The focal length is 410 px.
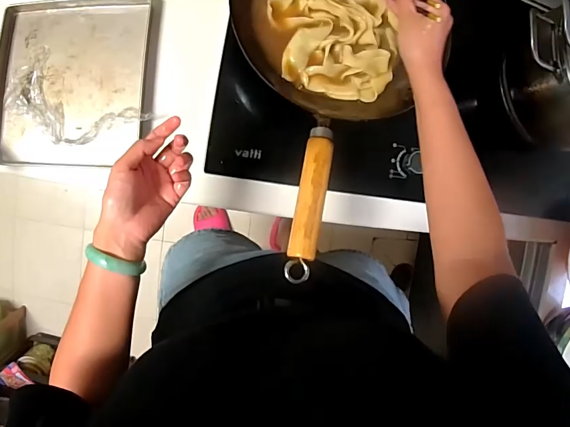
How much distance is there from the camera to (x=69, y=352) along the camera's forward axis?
36.7cm

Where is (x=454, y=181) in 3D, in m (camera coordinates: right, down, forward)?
(0.180, -0.031, 0.409)

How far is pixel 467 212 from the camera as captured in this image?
0.395 m

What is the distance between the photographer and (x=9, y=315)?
129.1cm

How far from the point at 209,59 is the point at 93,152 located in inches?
9.29

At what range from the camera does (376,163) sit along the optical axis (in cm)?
73.6

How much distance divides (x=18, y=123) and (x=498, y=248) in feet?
2.374

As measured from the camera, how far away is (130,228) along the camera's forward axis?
0.390m

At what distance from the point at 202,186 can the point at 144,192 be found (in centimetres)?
20.9

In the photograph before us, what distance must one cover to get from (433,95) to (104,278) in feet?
1.320

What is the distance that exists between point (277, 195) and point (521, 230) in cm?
63.2

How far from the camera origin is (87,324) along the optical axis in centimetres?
37.5

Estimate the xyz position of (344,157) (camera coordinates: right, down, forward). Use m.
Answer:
(0.117, -0.110, 0.801)

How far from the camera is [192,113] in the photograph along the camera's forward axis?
24.16 inches

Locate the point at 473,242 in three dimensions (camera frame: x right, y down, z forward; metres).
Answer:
(0.189, 0.033, 0.382)

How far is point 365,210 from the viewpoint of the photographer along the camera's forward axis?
68.0cm

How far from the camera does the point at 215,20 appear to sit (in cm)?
59.8
